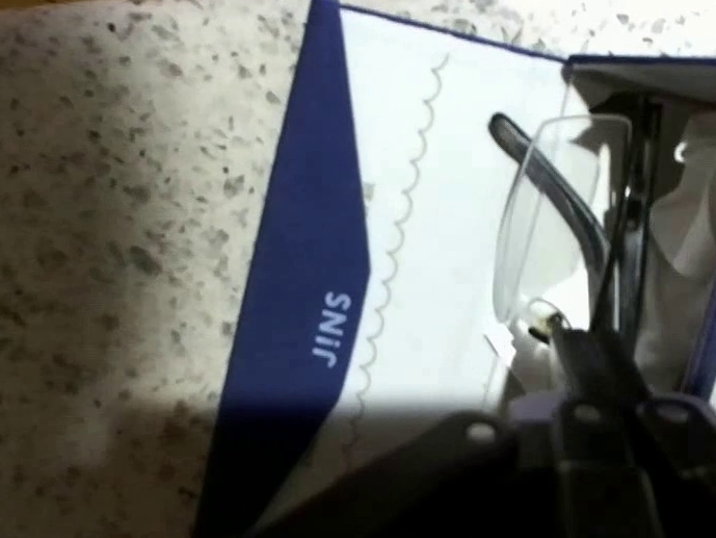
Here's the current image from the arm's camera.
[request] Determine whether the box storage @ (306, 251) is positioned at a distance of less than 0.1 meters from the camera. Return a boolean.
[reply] False
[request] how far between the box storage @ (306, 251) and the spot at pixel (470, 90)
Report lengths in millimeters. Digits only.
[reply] 60
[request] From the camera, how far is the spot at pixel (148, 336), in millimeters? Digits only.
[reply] 221
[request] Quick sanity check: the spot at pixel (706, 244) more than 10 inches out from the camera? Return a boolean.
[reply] False
